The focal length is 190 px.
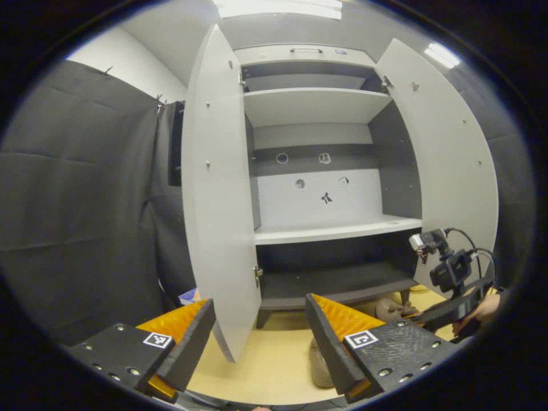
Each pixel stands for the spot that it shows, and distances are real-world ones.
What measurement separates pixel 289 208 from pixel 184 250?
29.22 inches

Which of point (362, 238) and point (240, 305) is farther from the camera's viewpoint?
point (362, 238)

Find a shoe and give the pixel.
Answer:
(393, 311)

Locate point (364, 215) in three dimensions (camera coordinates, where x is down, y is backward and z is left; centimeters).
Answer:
(4.6, -69.7, -38.0)

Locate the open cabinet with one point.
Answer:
(324,230)

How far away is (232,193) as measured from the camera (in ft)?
0.953

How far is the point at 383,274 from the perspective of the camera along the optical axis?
1.593ft

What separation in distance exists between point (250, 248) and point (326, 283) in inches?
11.75

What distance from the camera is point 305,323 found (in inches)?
17.55

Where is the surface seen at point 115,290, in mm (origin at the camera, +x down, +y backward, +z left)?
(477, -535, 754)

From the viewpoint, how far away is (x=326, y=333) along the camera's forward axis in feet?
0.272

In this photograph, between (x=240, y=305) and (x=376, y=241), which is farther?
(x=376, y=241)

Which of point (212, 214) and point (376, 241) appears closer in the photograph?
point (212, 214)

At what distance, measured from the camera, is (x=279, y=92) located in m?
0.459

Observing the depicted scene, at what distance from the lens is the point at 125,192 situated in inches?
30.39

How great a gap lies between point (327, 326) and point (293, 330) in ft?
1.502

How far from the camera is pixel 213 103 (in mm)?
226

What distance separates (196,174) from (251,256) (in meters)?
0.258

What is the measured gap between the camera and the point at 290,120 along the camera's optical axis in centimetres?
66.7
